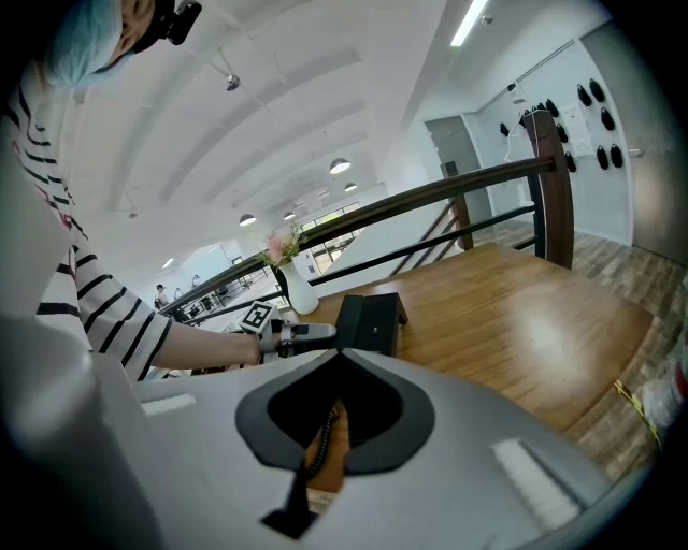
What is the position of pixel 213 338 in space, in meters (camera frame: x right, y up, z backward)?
(-0.245, -0.128, -0.255)

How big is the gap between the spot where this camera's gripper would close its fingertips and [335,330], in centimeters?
20.2

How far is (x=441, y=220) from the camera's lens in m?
1.989

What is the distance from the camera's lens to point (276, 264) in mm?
567

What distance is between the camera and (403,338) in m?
0.346

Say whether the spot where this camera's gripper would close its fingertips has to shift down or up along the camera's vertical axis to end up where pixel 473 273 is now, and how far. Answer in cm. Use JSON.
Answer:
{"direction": "up", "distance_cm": 5.1}

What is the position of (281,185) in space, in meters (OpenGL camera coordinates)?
(-1.936, 2.890, -4.815)

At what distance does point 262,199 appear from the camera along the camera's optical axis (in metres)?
4.972

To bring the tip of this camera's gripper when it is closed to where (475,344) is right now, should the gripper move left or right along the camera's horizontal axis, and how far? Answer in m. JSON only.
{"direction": "right", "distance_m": 0.272}

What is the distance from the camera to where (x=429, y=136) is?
2.512 metres

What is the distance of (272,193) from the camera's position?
16.234 feet

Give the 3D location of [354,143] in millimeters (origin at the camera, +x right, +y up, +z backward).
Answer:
(453, 4085, -4320)

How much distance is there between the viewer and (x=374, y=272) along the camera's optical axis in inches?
81.08

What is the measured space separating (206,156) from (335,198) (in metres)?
3.976

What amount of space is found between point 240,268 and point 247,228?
536.1cm

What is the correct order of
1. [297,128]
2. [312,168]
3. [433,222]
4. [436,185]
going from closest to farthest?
1. [436,185]
2. [433,222]
3. [297,128]
4. [312,168]

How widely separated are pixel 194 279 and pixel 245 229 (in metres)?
2.466

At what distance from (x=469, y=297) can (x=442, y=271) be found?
0.169 m

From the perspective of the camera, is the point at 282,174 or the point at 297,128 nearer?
the point at 297,128

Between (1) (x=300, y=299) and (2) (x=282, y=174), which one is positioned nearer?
(1) (x=300, y=299)

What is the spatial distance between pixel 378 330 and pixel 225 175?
562.2 centimetres

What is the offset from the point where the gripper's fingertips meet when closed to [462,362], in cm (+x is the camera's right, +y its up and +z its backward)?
(23.0, -11.0, -12.5)

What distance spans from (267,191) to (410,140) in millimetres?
4477

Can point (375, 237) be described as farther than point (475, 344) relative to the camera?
Yes

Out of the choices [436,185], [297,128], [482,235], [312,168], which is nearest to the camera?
[436,185]

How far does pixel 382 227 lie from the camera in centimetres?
219.6

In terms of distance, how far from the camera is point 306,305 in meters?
0.637
